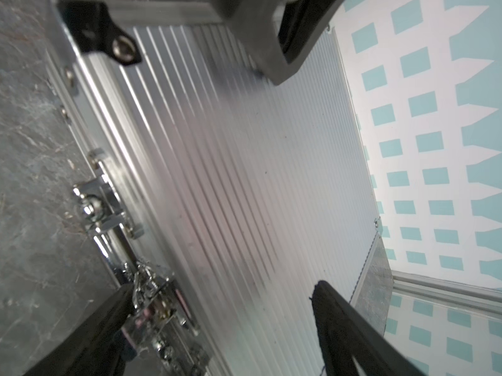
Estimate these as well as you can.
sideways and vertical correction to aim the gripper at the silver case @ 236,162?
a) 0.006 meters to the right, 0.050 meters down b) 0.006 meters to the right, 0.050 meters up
b) 0.006 meters to the right, 0.050 meters up
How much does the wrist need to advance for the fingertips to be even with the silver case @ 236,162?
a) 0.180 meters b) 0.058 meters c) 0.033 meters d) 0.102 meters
c) 0.033 meters
